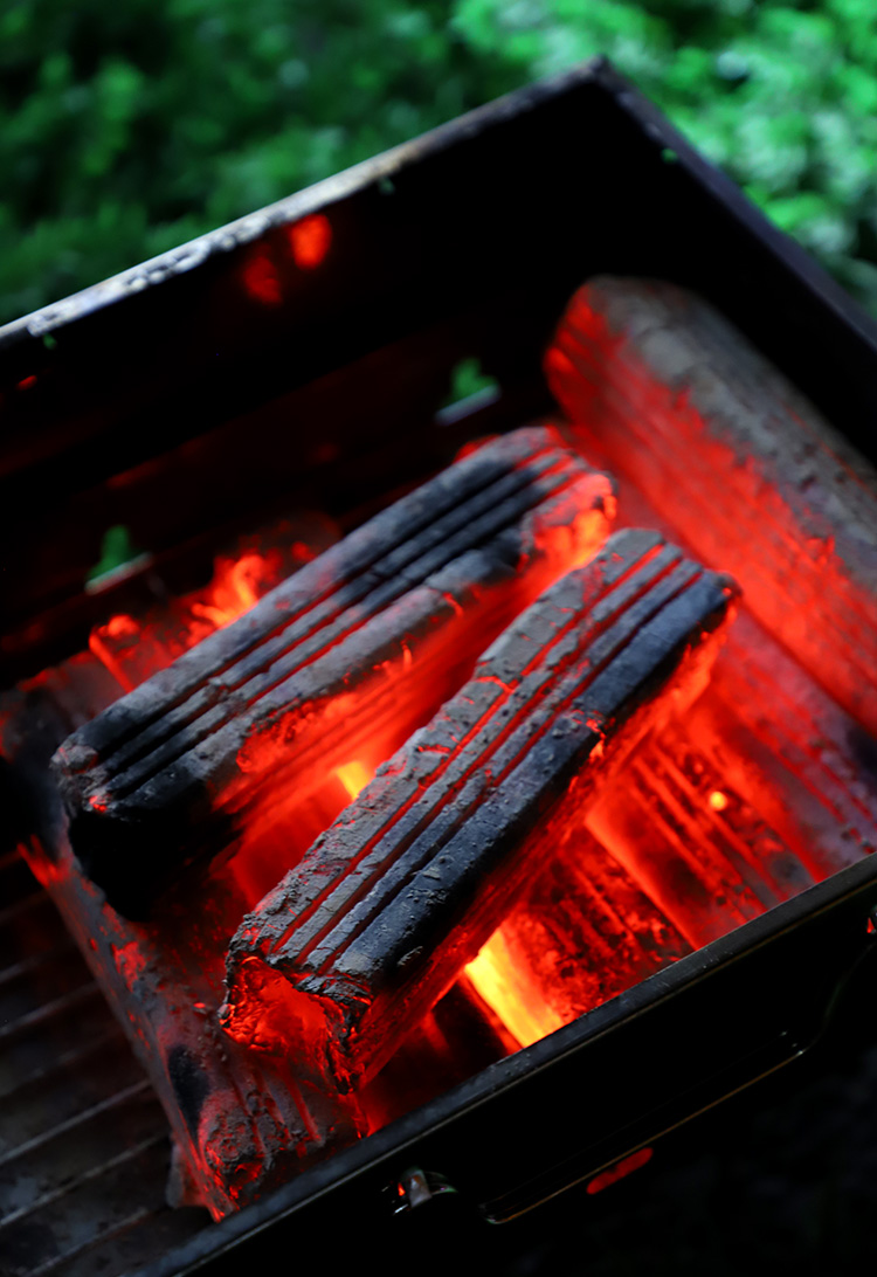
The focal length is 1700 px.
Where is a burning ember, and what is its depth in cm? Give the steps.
Pixel: (471, 810)
Edge pixels: (264, 1049), (685, 563)
Span in pixels = √((685 - 264)² + (1049 - 563)²) = 643 px
Physical span ≈ 16.5 cm
Depth = focal length × physical span / span in pixels = 1700 × 16.5 / 643 = 43.6 cm
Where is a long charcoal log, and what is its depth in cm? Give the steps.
Pixel: (327, 662)
Edge pixels: (78, 854), (584, 467)
Span in pixels = √((584 - 78)² + (854 - 467)²) = 637 px
Physical span ≈ 17.5 cm
Depth = focal length × physical span / span in pixels = 1700 × 17.5 / 637 = 46.7 cm
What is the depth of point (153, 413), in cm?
51.2
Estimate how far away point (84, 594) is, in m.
0.53
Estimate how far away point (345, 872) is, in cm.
42.3
